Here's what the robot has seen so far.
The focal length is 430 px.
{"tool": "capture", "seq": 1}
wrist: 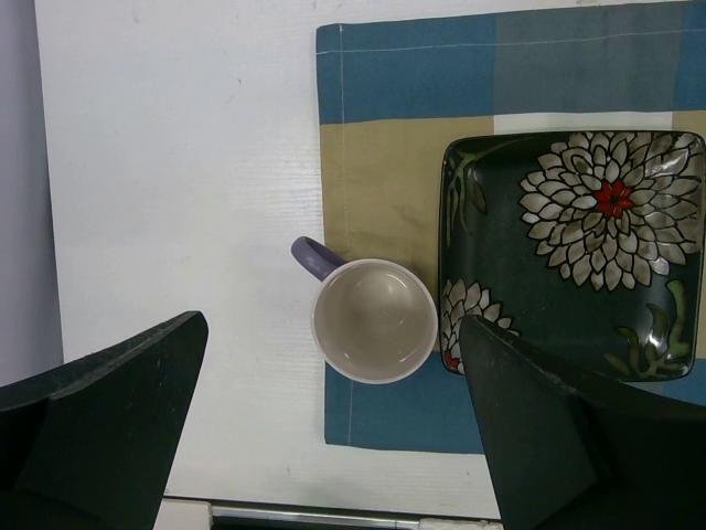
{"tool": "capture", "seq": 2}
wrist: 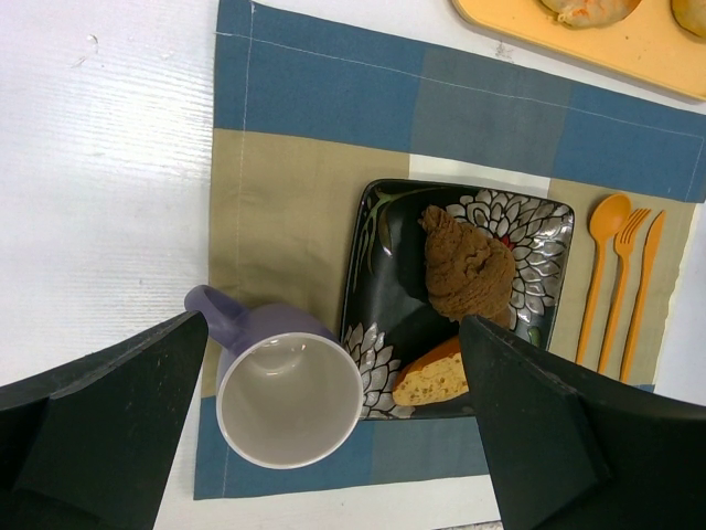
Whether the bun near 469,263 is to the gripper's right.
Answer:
Yes.
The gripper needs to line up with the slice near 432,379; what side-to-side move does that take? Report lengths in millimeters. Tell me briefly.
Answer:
72 mm to the right, approximately.
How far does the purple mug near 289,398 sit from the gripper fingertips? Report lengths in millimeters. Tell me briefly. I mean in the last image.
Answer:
Something like 174 mm.
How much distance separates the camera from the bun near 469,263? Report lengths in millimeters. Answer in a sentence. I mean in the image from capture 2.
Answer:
Its depth is about 312 mm.
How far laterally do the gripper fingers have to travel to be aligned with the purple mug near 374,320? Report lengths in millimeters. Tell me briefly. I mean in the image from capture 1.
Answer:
Close to 27 mm to the right.
